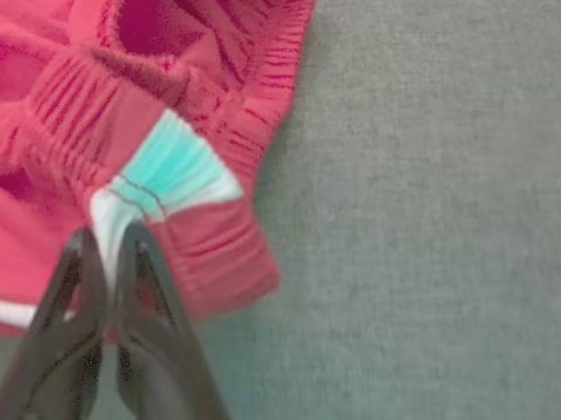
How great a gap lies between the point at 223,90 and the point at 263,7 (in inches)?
1.45

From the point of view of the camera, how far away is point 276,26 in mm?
206

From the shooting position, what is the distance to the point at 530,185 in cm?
19.7

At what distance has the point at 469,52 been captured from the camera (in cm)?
21.5

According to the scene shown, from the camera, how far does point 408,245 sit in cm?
18.9

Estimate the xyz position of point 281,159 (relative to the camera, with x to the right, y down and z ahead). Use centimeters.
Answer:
(0.0, -1.6, 19.8)

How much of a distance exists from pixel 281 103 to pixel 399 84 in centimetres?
4.1

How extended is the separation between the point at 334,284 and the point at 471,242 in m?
0.040

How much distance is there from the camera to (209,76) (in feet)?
0.614

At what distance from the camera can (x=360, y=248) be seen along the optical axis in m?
0.188

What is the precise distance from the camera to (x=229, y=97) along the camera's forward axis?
0.188m

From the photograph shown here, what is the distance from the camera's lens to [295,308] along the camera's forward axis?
0.181m

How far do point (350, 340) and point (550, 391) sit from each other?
0.165ft

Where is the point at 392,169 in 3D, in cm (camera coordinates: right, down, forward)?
(3.3, -1.3, 19.8)

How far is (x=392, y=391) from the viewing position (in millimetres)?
175

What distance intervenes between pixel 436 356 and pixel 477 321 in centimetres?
1.5

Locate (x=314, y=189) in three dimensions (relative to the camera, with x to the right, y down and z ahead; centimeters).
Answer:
(1.0, -0.7, 19.5)
